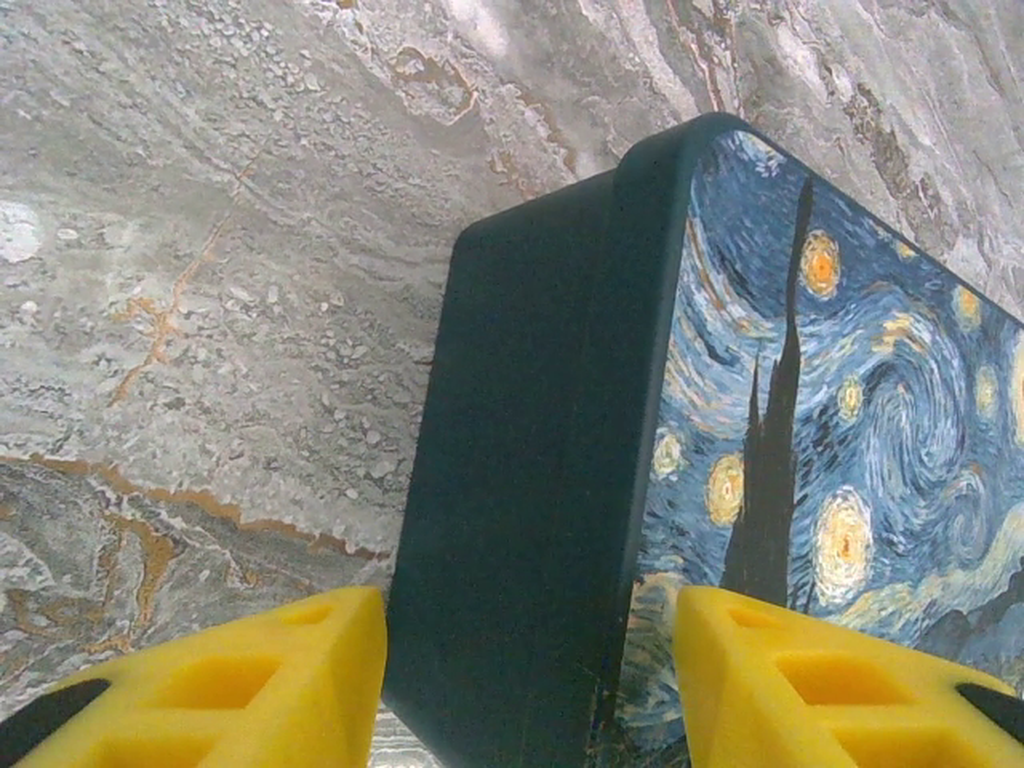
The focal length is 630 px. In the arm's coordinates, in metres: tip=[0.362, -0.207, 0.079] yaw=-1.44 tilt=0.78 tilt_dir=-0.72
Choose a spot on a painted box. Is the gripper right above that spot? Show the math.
Painted box: pixel (544, 528)
Where the gripper would land: (528, 621)
Offset right in the image ≈ 0.008 m
Offset up in the image ≈ 0.012 m
Image right, in the arm's axes = (cos(yaw), sin(yaw)) = (cos(-1.44), sin(-1.44)) = (0.130, -0.991)
Image up, in the arm's axes = (-sin(yaw), cos(yaw)) = (0.991, 0.130)
Move = offset right * image right + offset up * image up = 0.008 * (0.130, -0.991) + 0.012 * (0.991, 0.130) = (0.013, -0.006) m
New position = tip + move = (0.362, -0.207) + (0.013, -0.006) = (0.375, -0.213) m
Length of the move = sqrt(0.013^2 + (-0.006)^2) = 0.014 m
Lined up (within 0.02 m)? 0.014 < 0.02, so yes
